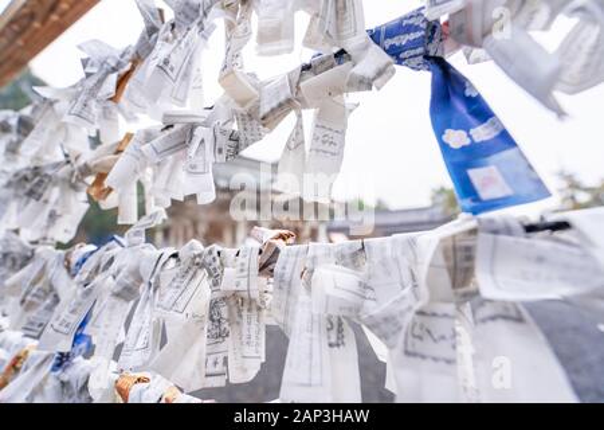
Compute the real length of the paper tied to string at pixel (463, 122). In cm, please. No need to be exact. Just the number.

11

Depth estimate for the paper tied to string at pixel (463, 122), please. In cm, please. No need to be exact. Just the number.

28

